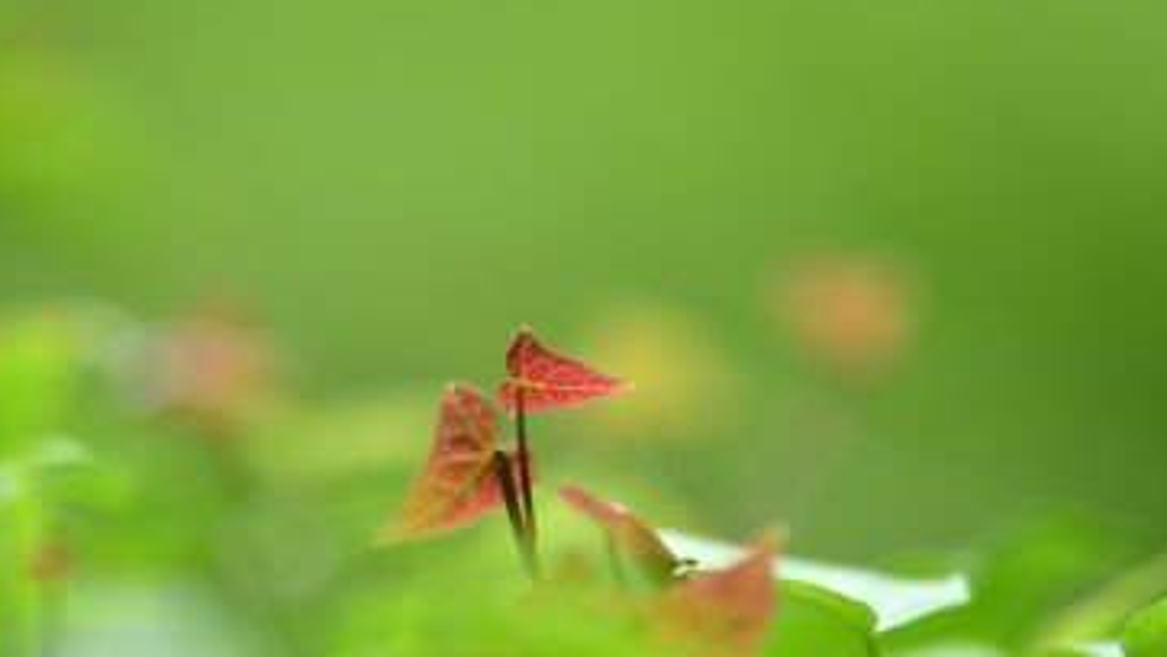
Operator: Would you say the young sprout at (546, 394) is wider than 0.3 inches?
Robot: yes
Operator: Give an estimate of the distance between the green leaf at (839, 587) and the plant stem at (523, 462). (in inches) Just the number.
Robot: 2.0
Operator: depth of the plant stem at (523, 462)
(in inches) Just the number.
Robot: 16.2
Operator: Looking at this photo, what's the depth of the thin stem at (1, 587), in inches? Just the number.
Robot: 19.4
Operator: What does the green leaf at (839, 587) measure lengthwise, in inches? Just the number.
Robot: 1.8
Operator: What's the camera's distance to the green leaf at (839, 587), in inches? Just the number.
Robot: 16.8
